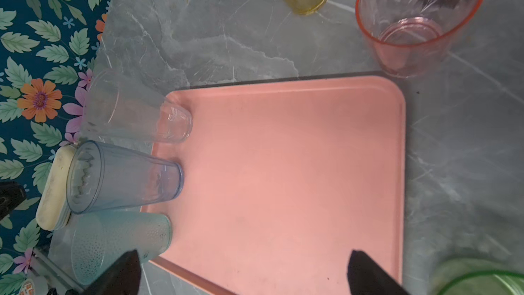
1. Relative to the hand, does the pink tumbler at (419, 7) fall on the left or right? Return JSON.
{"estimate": "right"}
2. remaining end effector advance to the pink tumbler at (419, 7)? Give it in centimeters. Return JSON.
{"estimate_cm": 22.1}
